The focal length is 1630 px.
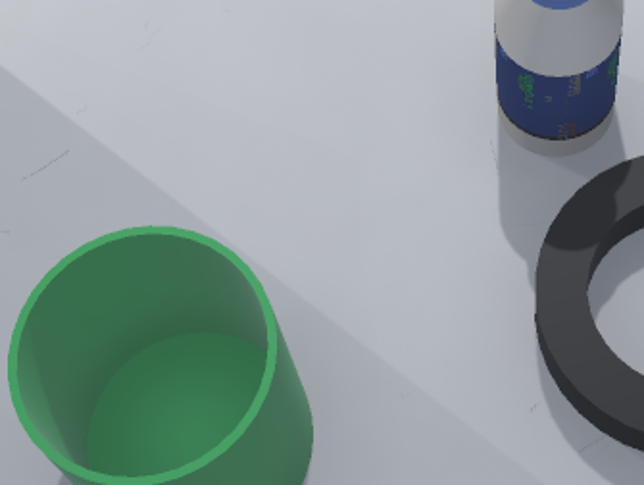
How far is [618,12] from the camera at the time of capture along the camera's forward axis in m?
0.585

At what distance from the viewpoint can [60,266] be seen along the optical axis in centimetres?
55.0

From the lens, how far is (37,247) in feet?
2.185

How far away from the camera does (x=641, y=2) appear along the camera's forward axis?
0.679 m

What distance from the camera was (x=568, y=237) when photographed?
616 mm

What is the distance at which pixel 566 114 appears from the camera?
2.039ft
